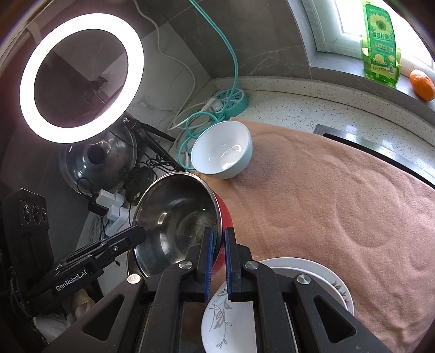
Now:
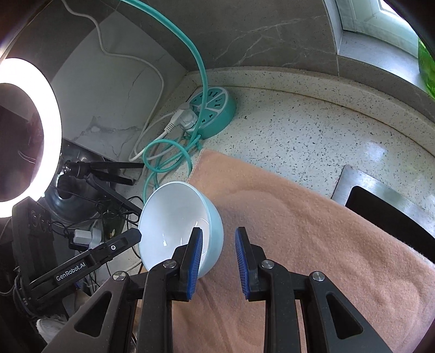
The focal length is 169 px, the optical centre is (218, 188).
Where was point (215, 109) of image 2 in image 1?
[235, 100]
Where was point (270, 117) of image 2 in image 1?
[271, 105]
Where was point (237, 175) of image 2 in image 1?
[254, 128]
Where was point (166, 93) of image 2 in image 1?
[196, 91]
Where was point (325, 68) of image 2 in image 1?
[303, 75]
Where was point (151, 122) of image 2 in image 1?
[183, 110]
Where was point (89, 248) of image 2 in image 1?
[108, 211]
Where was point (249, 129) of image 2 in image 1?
[258, 112]
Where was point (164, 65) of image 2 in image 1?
[196, 70]
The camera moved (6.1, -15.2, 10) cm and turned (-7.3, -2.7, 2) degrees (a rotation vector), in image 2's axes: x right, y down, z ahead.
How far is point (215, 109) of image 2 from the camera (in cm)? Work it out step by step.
In image 1: (235, 100)
Lens distortion: too large to triangulate
Estimated depth ≈ 27.4 cm
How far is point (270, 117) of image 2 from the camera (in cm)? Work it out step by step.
In image 1: (271, 105)
Lens distortion: too large to triangulate
Estimated depth ≈ 24.4 cm
